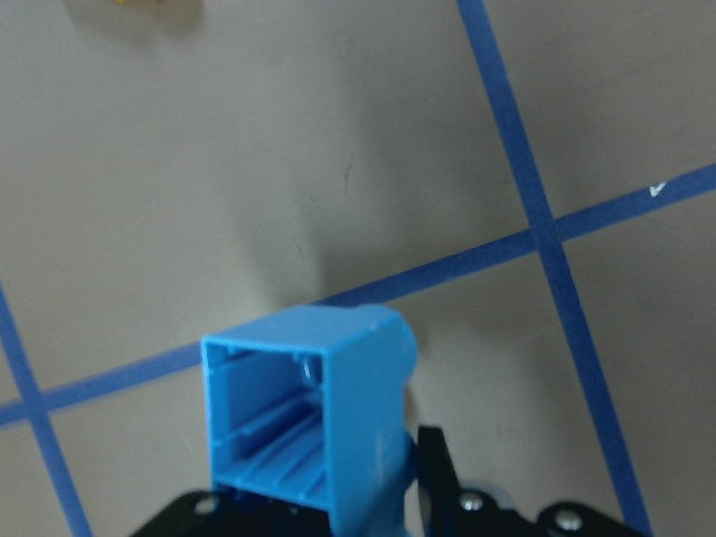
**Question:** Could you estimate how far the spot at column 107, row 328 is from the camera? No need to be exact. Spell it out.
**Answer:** twenty-three centimetres

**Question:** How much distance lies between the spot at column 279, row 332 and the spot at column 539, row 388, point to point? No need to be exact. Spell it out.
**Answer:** fourteen centimetres

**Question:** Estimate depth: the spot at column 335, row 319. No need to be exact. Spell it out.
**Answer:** fifteen centimetres

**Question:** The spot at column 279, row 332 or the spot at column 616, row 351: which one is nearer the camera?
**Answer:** the spot at column 279, row 332

